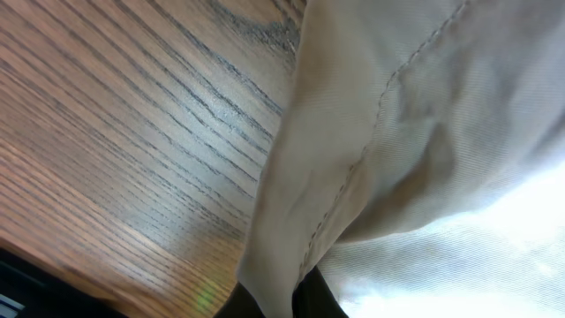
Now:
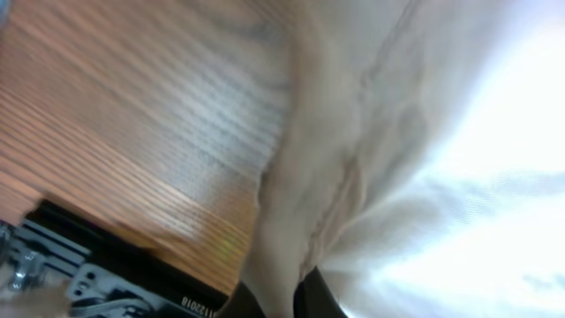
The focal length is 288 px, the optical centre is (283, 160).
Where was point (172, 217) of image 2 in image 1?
[138, 268]
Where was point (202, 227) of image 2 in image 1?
[176, 283]
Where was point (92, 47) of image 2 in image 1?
[26, 37]
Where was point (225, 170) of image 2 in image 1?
[211, 220]
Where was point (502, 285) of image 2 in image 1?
out of view
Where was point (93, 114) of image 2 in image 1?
[31, 131]
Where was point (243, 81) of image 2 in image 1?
[246, 105]
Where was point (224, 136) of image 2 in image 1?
[213, 176]
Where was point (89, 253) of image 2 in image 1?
[21, 307]
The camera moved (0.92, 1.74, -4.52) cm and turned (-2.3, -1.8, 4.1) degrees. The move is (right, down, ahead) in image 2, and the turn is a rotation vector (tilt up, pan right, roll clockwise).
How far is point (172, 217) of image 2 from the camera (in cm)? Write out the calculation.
In image 1: (138, 268)
Lens distortion: small
With the camera's turn undone = (138, 268) rotated by (2.3, 1.8, -4.1) degrees = (159, 263)
Parallax in y = 263 − 217 = 46 px
Pixels from centre = 263 − 160 = 103 px
Depth = (focal length × move down − pixels from centre × move ahead) / parallax = (288 × 1.74 − 103 × (-4.52)) / 46 = (501.12 − (-465.56)) / 46 = 966.68 / 46 = 21.0 cm
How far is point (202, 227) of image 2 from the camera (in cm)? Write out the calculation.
In image 1: (176, 283)
Lens distortion: small
With the camera's turn undone = (176, 283) rotated by (2.3, 1.8, -4.1) degrees = (196, 275)
Parallax in y = 275 − 227 = 48 px
Pixels from centre = 275 − 160 = 115 px
Depth = (focal length × move down − pixels from centre × move ahead) / parallax = (288 × 1.74 − 115 × (-4.52)) / 48 = (501.12 − (-519.8)) / 48 = 1020.92 / 48 = 21.3 cm
